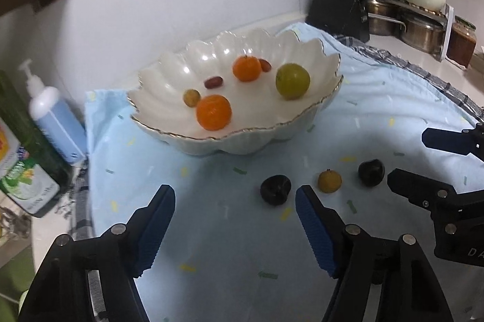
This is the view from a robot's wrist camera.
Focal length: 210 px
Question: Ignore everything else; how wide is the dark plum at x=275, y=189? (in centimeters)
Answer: 2.6 cm

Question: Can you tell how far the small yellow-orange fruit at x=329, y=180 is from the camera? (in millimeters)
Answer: 177 mm

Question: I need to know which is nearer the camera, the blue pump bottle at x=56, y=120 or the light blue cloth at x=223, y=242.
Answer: The light blue cloth

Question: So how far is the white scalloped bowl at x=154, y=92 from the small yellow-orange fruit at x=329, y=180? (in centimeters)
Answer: 26.3 cm

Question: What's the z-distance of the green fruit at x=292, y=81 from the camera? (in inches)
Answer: 10.2 in

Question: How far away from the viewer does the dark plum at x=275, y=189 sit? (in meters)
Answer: 0.178 m

